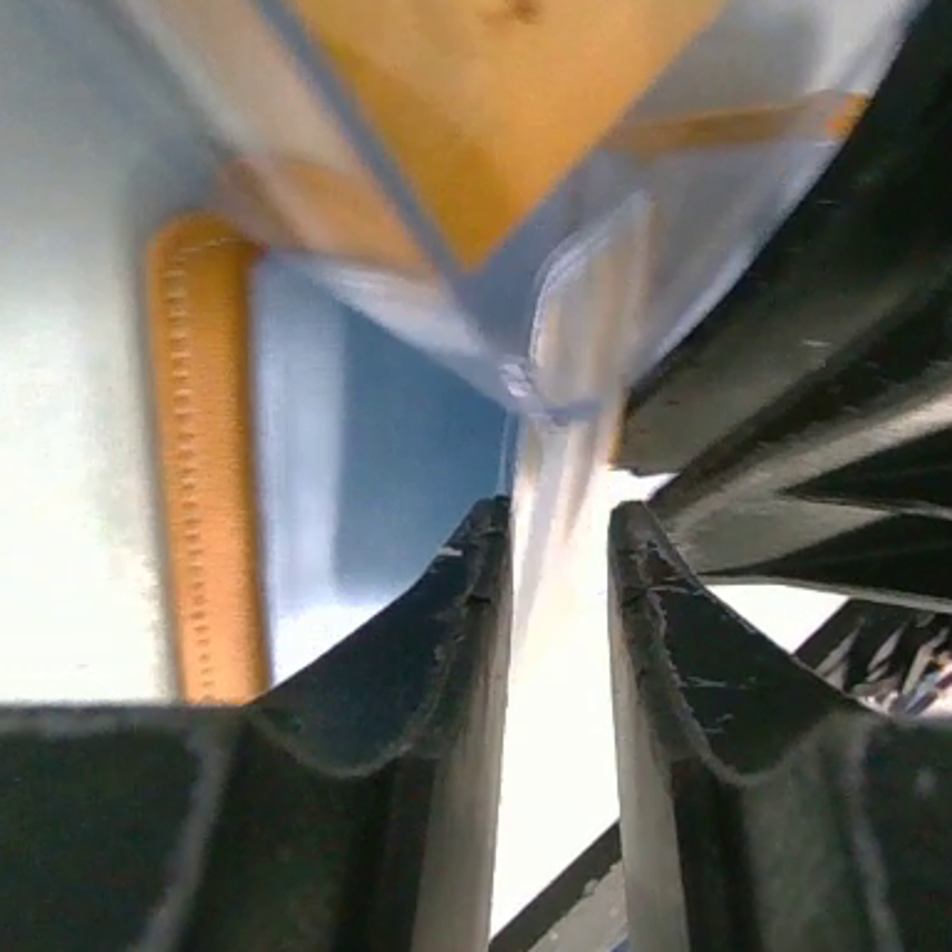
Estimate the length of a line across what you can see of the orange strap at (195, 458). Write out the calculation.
Real size ~ 1.3 cm
Endpoints: (159, 460), (251, 457)
Size in the image = sqrt((251 - 159)**2 + (460 - 457)**2) = 92 px
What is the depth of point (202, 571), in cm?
15.9
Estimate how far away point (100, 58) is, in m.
0.115
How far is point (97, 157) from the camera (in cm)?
12.0
